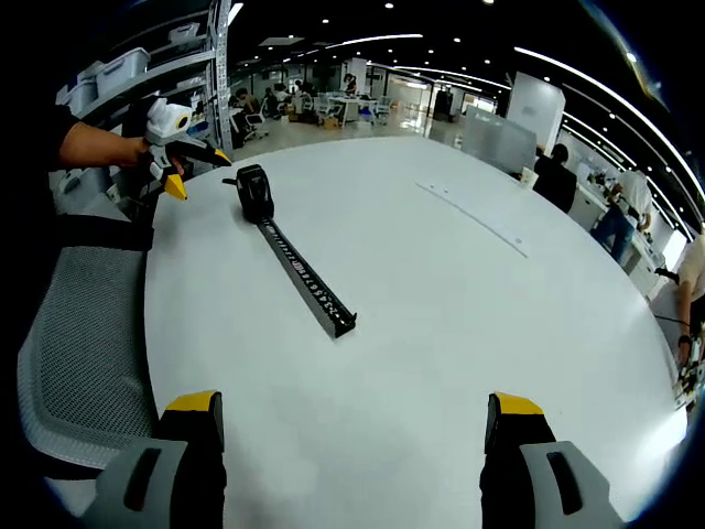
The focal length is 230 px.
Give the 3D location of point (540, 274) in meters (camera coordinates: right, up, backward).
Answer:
(0.321, 0.010, -0.313)

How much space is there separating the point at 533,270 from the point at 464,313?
0.200 m

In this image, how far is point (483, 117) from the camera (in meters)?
0.837

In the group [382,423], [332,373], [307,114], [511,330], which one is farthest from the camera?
[307,114]

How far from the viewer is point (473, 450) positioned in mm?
150

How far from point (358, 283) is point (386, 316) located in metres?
0.053

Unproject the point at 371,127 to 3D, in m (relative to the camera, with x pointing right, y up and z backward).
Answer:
(0.324, 3.078, -3.946)

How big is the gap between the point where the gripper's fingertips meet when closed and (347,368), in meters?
0.082

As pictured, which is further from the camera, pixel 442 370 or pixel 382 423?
pixel 442 370

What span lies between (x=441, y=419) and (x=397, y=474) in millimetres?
64

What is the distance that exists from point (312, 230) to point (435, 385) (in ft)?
0.861

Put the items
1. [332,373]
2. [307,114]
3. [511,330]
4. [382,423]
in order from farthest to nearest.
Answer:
[307,114]
[511,330]
[332,373]
[382,423]

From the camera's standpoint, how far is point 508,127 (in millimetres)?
834

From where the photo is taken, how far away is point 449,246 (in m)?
0.336

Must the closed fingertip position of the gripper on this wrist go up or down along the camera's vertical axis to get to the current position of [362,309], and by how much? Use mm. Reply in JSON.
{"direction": "up", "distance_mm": 31}

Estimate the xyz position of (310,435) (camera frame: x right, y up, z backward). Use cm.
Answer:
(-3.8, -12.8, -15.9)

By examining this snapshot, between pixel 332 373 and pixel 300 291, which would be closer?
pixel 332 373

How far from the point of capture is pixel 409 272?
0.955ft

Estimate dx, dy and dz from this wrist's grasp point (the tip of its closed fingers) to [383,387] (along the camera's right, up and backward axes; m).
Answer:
(0.021, -0.034, -0.068)

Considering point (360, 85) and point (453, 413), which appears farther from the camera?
point (360, 85)

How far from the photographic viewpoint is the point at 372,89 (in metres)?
4.183

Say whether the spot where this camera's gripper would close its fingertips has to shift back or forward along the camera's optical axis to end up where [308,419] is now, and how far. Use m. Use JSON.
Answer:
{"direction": "forward", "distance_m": 0.044}

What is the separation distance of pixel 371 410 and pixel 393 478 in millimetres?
67

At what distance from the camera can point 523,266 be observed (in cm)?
32.3

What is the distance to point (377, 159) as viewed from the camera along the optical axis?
1.881 ft

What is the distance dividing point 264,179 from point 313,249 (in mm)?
144

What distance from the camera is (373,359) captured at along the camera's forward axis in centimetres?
21.1
